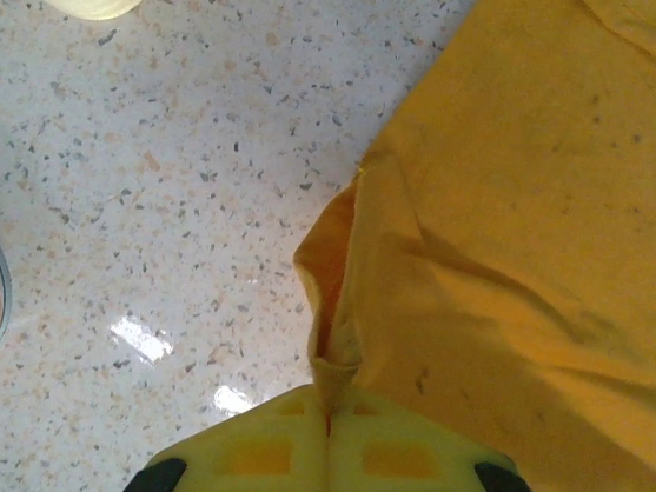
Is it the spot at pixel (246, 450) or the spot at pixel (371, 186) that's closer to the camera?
spot at pixel (246, 450)
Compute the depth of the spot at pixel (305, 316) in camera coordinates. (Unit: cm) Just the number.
17.4
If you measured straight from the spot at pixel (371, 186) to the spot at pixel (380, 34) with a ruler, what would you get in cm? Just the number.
5.4
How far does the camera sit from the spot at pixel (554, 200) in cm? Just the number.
16.7
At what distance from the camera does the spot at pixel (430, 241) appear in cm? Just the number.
16.7
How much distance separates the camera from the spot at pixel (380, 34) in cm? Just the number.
16.1
